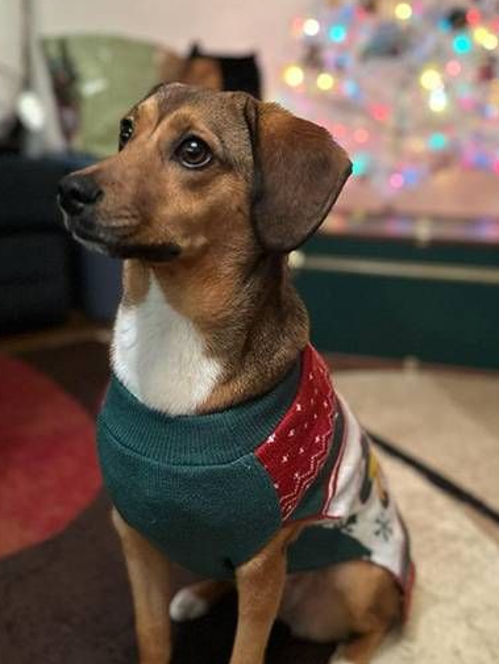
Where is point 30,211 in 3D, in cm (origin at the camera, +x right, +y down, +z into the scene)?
(-72, -40, 254)

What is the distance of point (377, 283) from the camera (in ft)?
8.37

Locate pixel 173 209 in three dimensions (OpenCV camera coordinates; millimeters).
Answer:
(-87, -139, 874)

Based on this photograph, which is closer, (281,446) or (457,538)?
(281,446)

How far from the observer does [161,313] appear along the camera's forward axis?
0.93 meters

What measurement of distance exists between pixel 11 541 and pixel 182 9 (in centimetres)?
259

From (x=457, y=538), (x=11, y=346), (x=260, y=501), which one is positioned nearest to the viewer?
(x=260, y=501)

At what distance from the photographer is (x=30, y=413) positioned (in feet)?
6.79

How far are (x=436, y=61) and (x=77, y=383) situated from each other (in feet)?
6.92

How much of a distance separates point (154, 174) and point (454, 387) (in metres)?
1.83

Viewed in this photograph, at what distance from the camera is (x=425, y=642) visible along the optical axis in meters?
1.28

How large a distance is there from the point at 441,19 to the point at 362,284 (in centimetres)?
144

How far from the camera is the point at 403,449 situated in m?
2.02

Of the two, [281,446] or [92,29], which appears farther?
[92,29]

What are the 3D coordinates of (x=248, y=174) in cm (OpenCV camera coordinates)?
(0, -19, 91)

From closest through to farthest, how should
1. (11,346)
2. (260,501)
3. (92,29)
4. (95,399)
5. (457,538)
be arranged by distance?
(260,501) → (457,538) → (95,399) → (11,346) → (92,29)

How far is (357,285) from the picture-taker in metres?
2.56

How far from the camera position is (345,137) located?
11.6 feet

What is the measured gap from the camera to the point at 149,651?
1.07 metres

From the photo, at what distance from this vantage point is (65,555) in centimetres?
146

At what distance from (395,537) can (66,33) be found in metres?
2.52

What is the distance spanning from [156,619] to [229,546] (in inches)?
8.7

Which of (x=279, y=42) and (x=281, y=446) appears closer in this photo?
(x=281, y=446)
